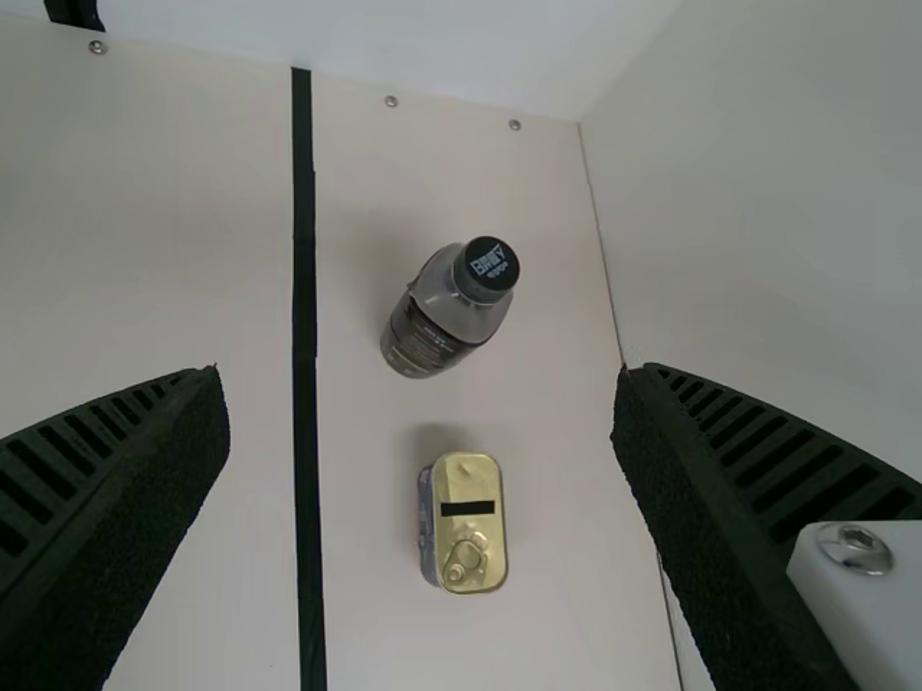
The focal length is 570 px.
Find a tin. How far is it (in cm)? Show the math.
Location: (464, 526)
Endpoints: (461, 452), (464, 593)
Apparent span = sqrt((464 - 461)^2 + (593 - 452)^2) = 141 px
True span: about 9.9 cm
Depth = focal length * true span / apparent span = 570 * 9.9 / 141 = 40.0 cm
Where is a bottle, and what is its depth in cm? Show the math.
Location: (432, 324)
Endpoints: (414, 278), (490, 338)
Apparent span = sqrt((490 - 414)^2 + (338 - 278)^2) = 97 px
True span: about 6.5 cm
Depth = focal length * true span / apparent span = 570 * 6.5 / 97 = 38.2 cm
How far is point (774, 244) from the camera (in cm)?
42.2
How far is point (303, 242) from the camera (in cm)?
48.8
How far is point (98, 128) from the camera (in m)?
0.456
